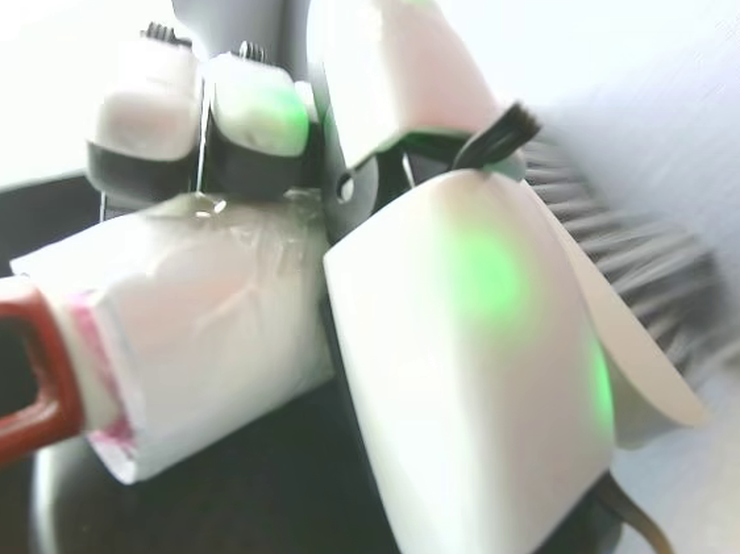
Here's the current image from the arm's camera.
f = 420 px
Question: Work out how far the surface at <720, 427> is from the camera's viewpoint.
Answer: Maybe 7.1 in.

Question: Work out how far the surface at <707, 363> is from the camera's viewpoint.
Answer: Maybe 7.0 in.

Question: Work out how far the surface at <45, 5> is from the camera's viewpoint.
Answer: Maybe 11.1 in.

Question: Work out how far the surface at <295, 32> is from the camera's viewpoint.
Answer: Maybe 15.6 in.

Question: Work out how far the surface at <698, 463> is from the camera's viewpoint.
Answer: Maybe 7.7 in.

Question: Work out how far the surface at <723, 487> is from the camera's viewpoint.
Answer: Maybe 7.3 in.

